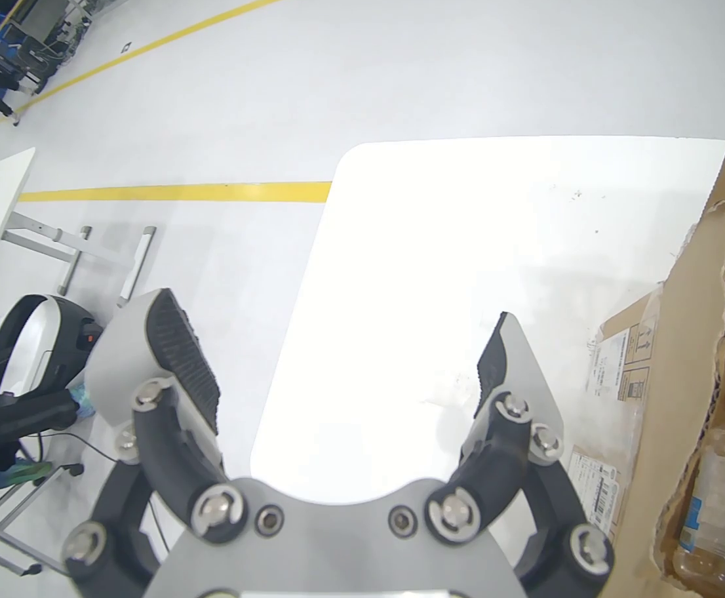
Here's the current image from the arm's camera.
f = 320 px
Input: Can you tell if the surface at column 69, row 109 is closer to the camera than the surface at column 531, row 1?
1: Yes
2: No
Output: 2: No
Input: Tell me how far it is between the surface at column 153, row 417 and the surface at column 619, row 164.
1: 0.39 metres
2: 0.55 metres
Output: 2: 0.55 metres
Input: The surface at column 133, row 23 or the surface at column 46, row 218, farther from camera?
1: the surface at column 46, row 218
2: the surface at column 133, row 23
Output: 2: the surface at column 133, row 23
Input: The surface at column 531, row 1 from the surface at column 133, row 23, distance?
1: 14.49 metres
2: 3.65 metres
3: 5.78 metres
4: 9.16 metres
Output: 2: 3.65 metres
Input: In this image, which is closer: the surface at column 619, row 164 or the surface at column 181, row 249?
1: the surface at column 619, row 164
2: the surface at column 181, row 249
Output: 1: the surface at column 619, row 164
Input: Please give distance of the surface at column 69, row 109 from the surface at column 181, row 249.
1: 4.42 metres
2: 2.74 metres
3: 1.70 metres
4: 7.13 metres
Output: 2: 2.74 metres
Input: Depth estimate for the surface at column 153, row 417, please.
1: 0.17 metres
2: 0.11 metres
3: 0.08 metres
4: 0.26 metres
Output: 3: 0.08 metres
